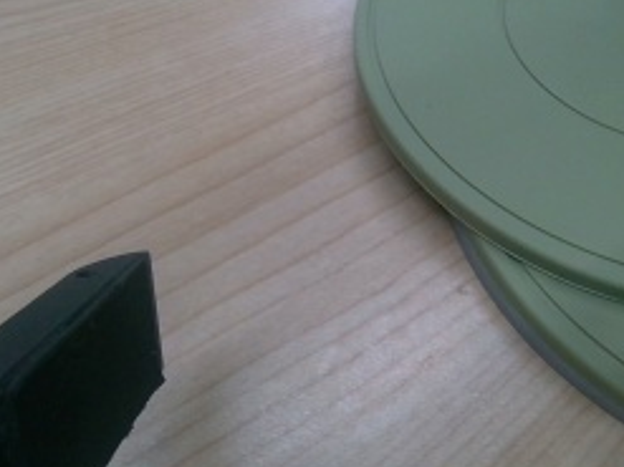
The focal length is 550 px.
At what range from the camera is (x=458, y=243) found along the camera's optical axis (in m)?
0.129

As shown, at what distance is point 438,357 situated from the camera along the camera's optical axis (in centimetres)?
11.5

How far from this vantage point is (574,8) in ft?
0.482

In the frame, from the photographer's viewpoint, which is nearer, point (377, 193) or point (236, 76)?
point (377, 193)

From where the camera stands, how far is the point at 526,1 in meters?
0.150

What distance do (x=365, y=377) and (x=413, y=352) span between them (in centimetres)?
1.2

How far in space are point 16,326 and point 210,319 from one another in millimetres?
55

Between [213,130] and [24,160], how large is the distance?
4.9 centimetres

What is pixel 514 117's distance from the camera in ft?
0.425

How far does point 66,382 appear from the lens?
6.8 cm

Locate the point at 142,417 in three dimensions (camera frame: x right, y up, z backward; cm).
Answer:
(-3.4, -3.7, -11.3)

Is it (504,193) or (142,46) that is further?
(142,46)

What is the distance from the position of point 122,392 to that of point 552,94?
116mm

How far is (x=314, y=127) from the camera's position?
0.149 meters

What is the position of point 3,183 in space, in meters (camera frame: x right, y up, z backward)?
(-0.078, 0.013, -0.146)

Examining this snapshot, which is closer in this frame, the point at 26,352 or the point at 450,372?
the point at 26,352

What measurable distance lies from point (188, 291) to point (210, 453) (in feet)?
0.118

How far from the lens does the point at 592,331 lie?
0.105 m

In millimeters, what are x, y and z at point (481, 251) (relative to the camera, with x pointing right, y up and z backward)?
(38, -4, -119)

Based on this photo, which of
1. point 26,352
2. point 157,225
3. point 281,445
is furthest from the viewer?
point 157,225

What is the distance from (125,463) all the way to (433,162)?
0.090m

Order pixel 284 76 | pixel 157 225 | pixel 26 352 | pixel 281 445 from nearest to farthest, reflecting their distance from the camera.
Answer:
pixel 26 352 < pixel 281 445 < pixel 157 225 < pixel 284 76

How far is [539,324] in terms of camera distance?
10.9 cm
